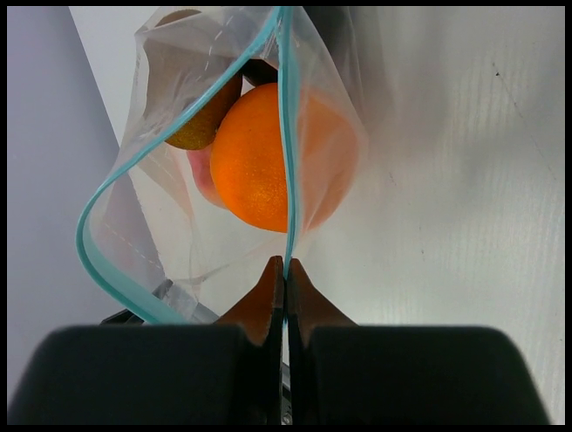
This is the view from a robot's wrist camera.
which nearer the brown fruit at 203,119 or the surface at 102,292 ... the brown fruit at 203,119
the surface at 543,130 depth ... 5.6 inches
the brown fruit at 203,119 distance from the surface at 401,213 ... 5.1 inches
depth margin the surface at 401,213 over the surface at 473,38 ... 2.5 inches
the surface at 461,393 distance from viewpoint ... 1.2 inches
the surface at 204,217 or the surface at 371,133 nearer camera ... the surface at 371,133
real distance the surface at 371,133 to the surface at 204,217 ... 11.2 inches
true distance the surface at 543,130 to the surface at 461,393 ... 6.1 inches
